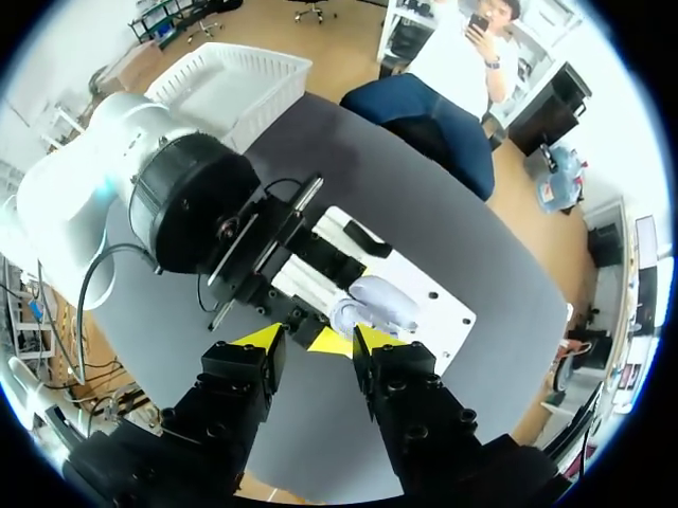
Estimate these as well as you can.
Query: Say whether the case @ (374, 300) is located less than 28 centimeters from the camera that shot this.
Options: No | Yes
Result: Yes
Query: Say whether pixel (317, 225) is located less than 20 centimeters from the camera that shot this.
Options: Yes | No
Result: No
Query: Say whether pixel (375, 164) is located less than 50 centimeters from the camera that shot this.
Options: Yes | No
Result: Yes
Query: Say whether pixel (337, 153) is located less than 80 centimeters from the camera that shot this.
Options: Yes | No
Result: Yes
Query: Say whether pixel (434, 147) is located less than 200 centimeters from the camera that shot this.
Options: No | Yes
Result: Yes
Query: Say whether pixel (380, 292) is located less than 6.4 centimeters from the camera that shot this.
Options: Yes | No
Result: No
